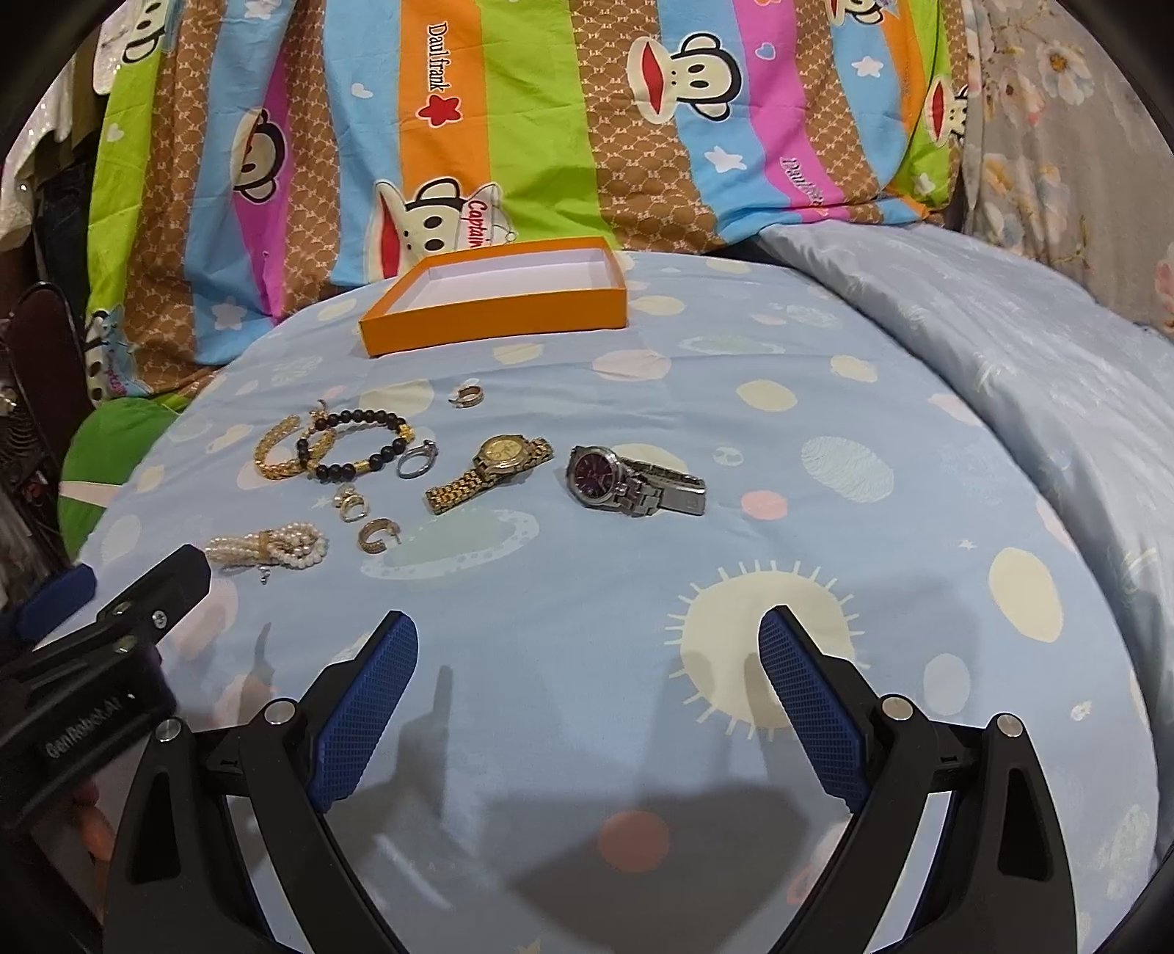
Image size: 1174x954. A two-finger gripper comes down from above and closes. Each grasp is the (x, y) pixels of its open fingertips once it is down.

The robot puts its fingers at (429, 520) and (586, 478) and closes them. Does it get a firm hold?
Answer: No

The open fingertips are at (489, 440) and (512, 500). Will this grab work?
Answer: Yes

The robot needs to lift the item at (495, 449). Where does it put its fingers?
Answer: [[434, 487], [572, 445]]

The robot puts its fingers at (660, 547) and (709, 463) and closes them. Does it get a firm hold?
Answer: Yes

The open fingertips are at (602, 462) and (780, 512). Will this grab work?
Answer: No

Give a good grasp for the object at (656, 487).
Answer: [[550, 462], [728, 511]]

